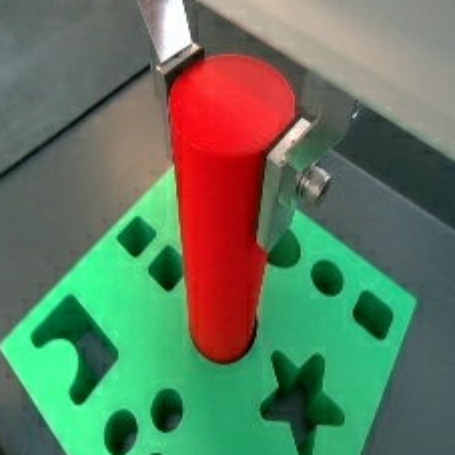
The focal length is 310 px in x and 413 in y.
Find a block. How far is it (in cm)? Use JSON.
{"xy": [303, 387], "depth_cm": 25.9}
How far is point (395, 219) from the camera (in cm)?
34.7
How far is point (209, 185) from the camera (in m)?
0.119
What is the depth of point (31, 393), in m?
0.212
